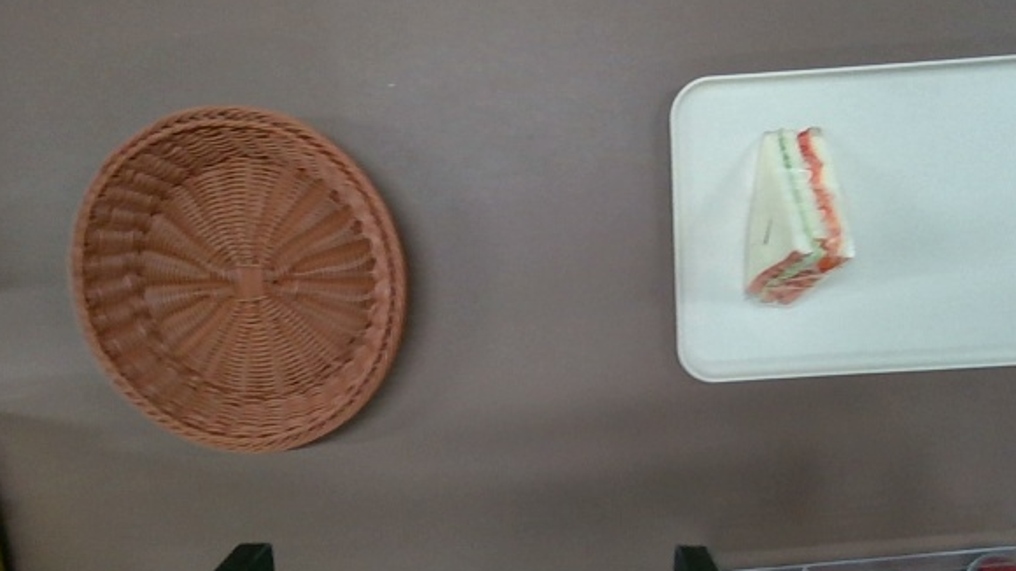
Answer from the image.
In terms of real-world dimensions, which object is larger, the sandwich or the round reddish-brown wicker basket at [240, 279]? -> round reddish-brown wicker basket
Which direction must the round reddish-brown wicker basket at [240, 279] be moved, horizontally, to be centred in the photograph? -> right
To get the round reddish-brown wicker basket at [240, 279] over to the cream tray at [964, 207], would it have to go right or left in the image? -> right
Keeping the sandwich where it is, which way must the cream tray at [964, 207] be moved to reach it, right or left? -> left
